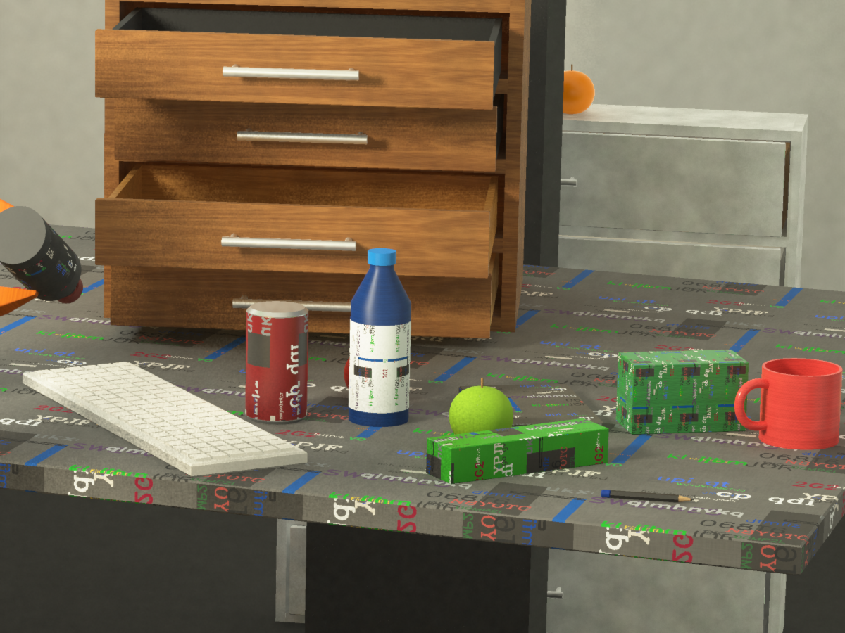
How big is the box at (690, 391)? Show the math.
Physical size ≈ 12.9 cm
Endpoints: (617, 393), (738, 390)
Apparent size = sqrt((738 - 617)^2 + (393 - 390)^2) = 121 px
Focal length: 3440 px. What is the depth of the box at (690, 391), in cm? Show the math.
Distance from the camera = focal length * physical size / apparent size = 3440 * 12.9 / 121 = 366.7 cm
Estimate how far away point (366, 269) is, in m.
3.867
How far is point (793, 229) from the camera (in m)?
5.285
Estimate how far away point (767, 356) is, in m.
4.023
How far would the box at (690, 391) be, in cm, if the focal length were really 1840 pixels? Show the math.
Distance from the camera = focal length * physical size / apparent size = 1840 * 12.9 / 121 = 196.2 cm
